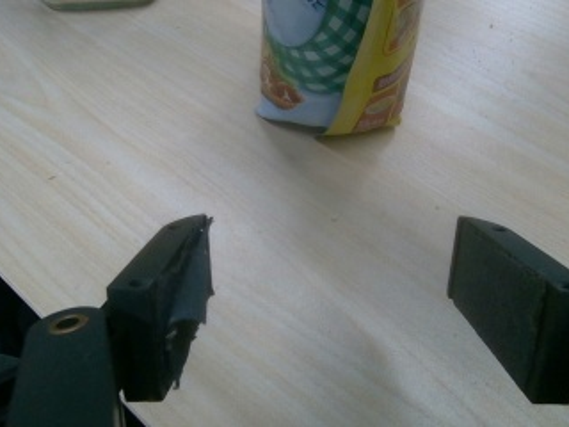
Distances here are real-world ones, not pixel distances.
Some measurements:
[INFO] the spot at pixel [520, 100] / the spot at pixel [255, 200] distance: 153 mm
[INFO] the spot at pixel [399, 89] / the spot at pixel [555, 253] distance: 94 mm
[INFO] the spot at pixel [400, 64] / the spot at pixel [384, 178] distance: 50 mm
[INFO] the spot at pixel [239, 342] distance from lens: 136 mm
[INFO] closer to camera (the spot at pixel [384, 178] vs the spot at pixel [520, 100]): the spot at pixel [384, 178]
